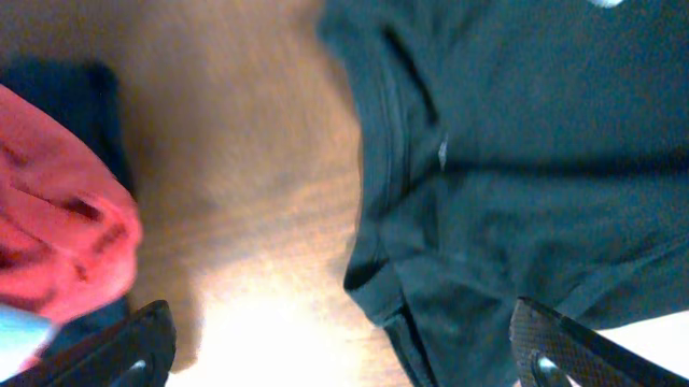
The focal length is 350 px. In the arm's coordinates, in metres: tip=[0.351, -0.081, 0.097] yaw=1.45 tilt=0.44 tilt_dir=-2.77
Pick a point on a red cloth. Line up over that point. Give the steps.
Red cloth: at (54, 237)
Spot straight below the gripper: (383, 242)
Offset right in the picture ≈ -0.152 m
Offset up in the picture ≈ 0.007 m
Picture right, in the arm's axes = (cos(yaw), sin(yaw)) = (cos(1.45), sin(1.45)) = (0.121, 0.993)
Picture up, in the arm's axes = (-sin(yaw), cos(yaw)) = (-0.993, 0.121)
Move = offset right × picture right + offset up × picture up = -0.152 × (0.121, 0.993) + 0.007 × (-0.993, 0.121) = (-0.025, -0.150) m
New position = tip + move = (0.351, -0.081) + (-0.025, -0.150) = (0.326, -0.231) m
Distance to move = √((-0.025)² + (-0.150)²) = 0.152 m
Lined up before the move (within 0.02 m)? 0.152 ≥ 0.02, so no
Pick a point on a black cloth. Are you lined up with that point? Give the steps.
Black cloth: at (517, 161)
Spot straight below the gripper: (383, 242)
Offset right in the picture ≈ 0.067 m
Offset up in the picture ≈ 0.044 m
Picture right, in the arm's axes = (cos(yaw), sin(yaw)) = (cos(1.45), sin(1.45)) = (0.121, 0.993)
Picture up, in the arm's axes = (-sin(yaw), cos(yaw)) = (-0.993, 0.121)
Move = offset right × picture right + offset up × picture up = 0.067 × (0.121, 0.993) + 0.044 × (-0.993, 0.121) = (-0.036, 0.072) m
New position = tip + move = (0.351, -0.081) + (-0.036, 0.072) = (0.315, -0.009) m
Distance to move = √((-0.036)² + 0.072²) = 0.080 m
Lined up (within 0.02 m)? 0.080 ≥ 0.02, so no
